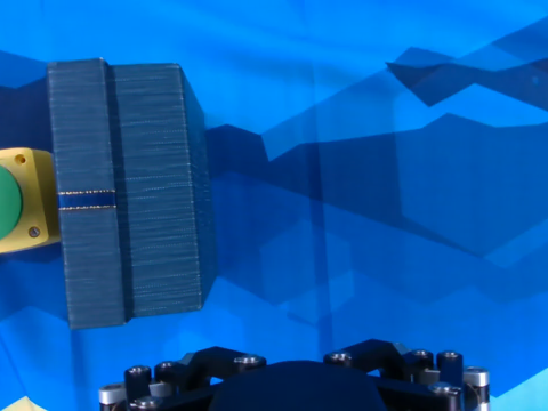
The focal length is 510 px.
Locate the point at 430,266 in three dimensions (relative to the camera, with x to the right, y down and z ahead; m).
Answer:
(0.136, 0.053, 0.442)

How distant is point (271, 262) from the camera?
17.56 inches

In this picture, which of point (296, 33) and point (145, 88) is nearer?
point (145, 88)

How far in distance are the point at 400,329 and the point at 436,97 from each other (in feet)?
0.666

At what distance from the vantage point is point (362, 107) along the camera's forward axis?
1.450 ft

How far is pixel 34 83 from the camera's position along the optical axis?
45.1cm

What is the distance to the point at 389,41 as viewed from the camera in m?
0.440

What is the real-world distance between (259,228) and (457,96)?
8.07 inches

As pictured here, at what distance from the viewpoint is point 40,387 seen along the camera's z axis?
449 mm

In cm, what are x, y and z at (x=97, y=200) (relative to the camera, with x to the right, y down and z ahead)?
(-9.9, -0.3, 29.7)

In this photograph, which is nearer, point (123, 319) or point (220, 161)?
point (123, 319)

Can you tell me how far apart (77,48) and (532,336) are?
0.463m

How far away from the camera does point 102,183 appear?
297 millimetres

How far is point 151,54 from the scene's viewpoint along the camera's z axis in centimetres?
44.7

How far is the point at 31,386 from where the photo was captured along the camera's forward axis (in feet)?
1.475

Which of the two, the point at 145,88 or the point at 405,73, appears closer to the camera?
the point at 145,88

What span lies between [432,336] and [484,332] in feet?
0.151

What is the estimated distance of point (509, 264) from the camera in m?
0.439

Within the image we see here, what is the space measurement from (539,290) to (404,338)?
0.408ft

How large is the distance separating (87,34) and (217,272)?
22.9cm

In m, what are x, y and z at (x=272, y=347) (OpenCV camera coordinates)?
(-0.001, 0.123, 0.446)
